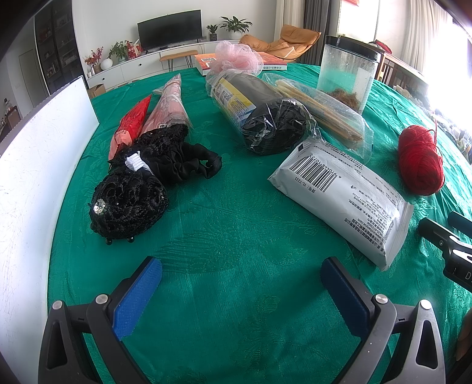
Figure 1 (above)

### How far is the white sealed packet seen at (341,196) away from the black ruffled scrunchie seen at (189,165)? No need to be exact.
Close to 0.11 m.

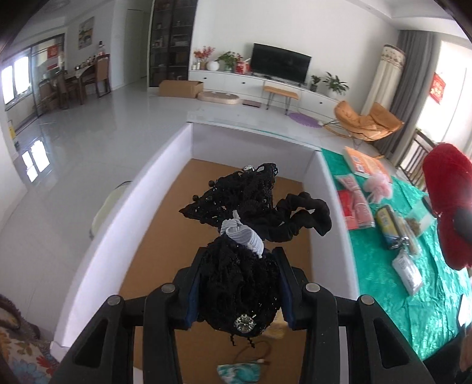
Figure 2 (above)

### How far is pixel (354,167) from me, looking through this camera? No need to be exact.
Around 0.53 m.

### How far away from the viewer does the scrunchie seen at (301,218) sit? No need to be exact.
Looks like 0.12 m.

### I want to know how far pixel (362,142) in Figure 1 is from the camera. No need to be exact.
Maybe 0.14 m.

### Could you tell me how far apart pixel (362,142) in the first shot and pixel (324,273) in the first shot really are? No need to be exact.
It comes to 0.12 m.

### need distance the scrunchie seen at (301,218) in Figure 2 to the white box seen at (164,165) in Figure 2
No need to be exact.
That's roughly 0.28 m.

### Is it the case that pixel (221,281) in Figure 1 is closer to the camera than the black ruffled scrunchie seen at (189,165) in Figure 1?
Yes

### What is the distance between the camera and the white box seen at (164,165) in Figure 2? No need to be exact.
0.33 m from the camera.

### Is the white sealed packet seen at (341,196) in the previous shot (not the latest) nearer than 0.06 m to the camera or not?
No

